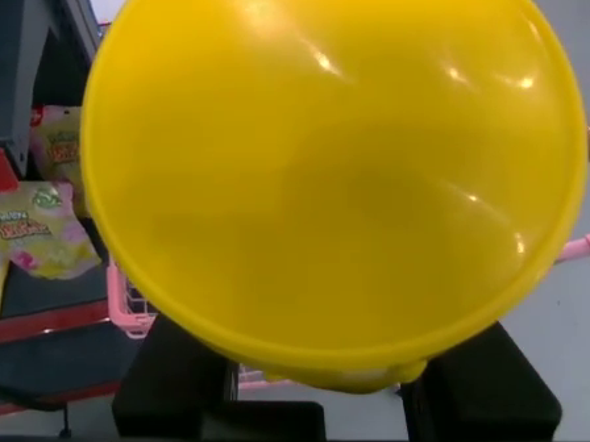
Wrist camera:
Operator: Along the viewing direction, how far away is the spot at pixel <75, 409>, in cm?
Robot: 109.1
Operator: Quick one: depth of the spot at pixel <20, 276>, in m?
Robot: 0.731
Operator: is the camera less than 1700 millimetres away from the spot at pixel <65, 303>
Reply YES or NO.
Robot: YES
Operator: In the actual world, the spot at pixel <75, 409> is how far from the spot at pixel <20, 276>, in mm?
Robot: 532
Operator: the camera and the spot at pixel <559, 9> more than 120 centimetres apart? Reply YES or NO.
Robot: YES
